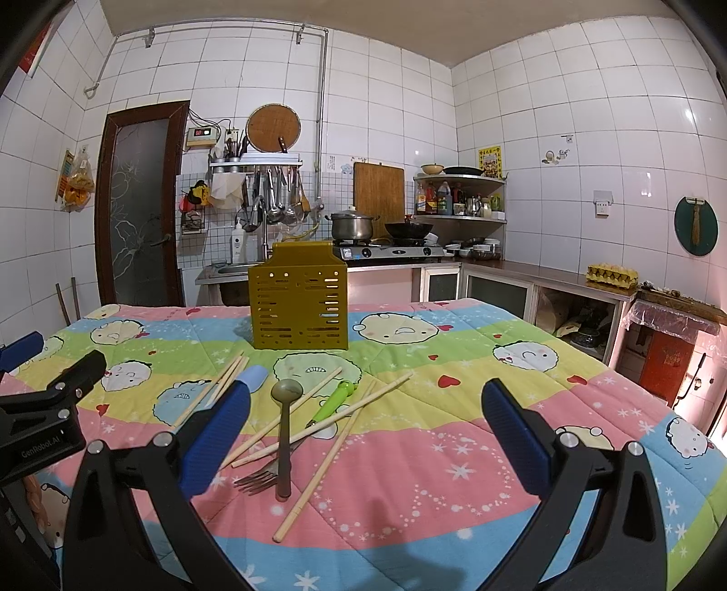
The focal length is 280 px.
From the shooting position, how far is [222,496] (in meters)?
0.147

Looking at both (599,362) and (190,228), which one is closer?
(599,362)

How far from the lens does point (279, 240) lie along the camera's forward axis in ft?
5.543

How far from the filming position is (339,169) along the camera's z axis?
1826 millimetres

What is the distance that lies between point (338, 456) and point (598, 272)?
5.308 ft

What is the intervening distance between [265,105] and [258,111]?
6.7 centimetres

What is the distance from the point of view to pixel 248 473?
17.7 centimetres

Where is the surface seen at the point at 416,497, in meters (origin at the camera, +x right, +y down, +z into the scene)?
(0.037, 0.141, 0.159)

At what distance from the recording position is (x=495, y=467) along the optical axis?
175 millimetres

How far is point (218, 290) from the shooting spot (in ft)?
4.121

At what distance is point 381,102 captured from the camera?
72.64 inches

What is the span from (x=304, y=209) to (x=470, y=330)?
1.495m

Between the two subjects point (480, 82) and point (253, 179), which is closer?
point (253, 179)

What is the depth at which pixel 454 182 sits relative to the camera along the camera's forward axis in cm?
201.5

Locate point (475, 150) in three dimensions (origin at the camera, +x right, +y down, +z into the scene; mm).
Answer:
(986, -1312, 2091)

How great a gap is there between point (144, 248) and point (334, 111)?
1611 millimetres

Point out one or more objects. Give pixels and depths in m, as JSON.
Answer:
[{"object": "quilt-covered table", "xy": [462, 417], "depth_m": 0.249}, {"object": "light blue spoon", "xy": [253, 377], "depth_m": 0.313}, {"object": "yellow perforated utensil holder", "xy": [299, 299], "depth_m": 0.412}, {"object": "grey-green spoon", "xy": [285, 437], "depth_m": 0.219}, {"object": "green handle", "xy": [334, 400], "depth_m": 0.282}]

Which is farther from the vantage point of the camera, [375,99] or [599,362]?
[375,99]
